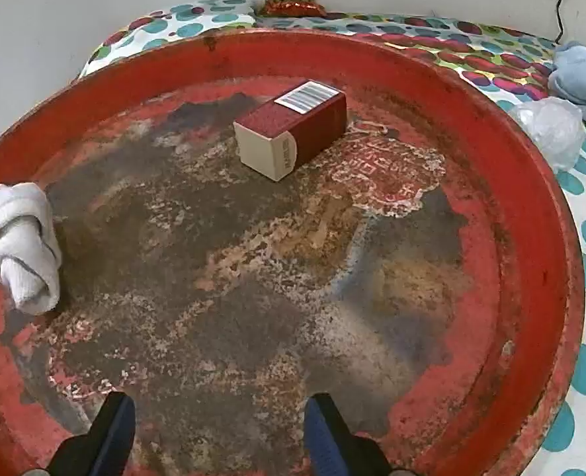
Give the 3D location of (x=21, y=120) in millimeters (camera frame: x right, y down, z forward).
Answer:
(-179, -88, 224)

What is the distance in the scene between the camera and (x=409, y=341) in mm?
153

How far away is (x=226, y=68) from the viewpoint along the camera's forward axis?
0.286 m

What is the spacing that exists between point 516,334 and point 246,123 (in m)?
0.161

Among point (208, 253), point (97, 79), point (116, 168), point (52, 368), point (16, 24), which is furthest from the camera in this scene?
point (16, 24)

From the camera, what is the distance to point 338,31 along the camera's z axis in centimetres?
35.8

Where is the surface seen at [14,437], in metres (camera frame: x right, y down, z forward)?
(-0.113, 0.081, 0.123)

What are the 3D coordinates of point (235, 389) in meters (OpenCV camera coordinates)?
(-0.021, 0.056, 0.142)

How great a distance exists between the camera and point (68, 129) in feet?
0.834

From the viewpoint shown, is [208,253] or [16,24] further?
[16,24]

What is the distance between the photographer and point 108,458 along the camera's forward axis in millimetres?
76

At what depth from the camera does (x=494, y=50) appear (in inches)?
13.46

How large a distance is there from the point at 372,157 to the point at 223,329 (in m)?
0.130

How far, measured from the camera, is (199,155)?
235 mm

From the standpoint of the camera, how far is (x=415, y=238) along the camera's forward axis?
0.613ft

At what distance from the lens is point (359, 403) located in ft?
0.451

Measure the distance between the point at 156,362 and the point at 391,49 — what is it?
230 millimetres

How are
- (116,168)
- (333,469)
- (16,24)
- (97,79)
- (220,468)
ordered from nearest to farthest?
1. (333,469)
2. (220,468)
3. (116,168)
4. (97,79)
5. (16,24)

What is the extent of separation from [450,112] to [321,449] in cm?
20.2

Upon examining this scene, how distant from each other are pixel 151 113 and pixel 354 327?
21.2cm

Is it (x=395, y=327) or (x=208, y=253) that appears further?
(x=208, y=253)

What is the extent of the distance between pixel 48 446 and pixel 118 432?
0.071 m

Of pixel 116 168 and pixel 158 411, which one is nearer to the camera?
pixel 158 411
